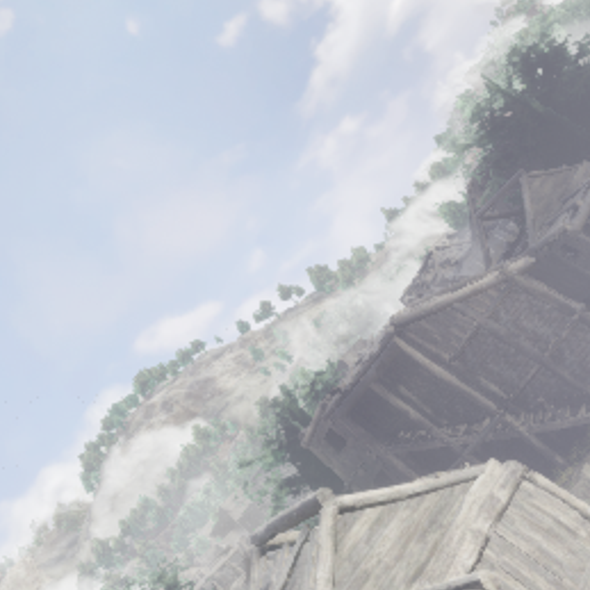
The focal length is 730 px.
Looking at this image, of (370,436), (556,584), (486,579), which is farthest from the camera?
(370,436)

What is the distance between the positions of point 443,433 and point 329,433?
6.62 metres

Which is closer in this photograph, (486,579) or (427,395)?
(486,579)

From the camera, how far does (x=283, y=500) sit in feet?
138

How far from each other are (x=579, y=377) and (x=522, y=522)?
16398 mm

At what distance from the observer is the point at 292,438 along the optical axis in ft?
155

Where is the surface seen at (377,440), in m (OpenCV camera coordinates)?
(3.36, 6.53, 35.21)

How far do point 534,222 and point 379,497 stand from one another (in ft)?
96.2

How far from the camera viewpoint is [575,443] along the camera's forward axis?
3422 centimetres

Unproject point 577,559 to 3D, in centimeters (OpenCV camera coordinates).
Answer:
(632, 610, 1925)

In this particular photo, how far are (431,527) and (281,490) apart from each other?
24740 mm

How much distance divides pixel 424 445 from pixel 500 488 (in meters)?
14.8

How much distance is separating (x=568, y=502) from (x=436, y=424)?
53.6ft

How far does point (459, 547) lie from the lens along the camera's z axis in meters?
18.5

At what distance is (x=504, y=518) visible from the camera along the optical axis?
763 inches

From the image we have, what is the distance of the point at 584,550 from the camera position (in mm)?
19461

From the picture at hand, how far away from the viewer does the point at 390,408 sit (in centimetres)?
3705

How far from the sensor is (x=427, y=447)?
3441 cm

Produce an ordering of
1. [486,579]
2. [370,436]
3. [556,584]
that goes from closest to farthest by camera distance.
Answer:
[486,579] < [556,584] < [370,436]

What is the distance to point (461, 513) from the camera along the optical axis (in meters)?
19.0

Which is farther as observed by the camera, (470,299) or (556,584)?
(470,299)

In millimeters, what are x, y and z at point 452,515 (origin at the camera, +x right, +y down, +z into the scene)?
(3526, 5232, 19034)

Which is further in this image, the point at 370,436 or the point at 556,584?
the point at 370,436
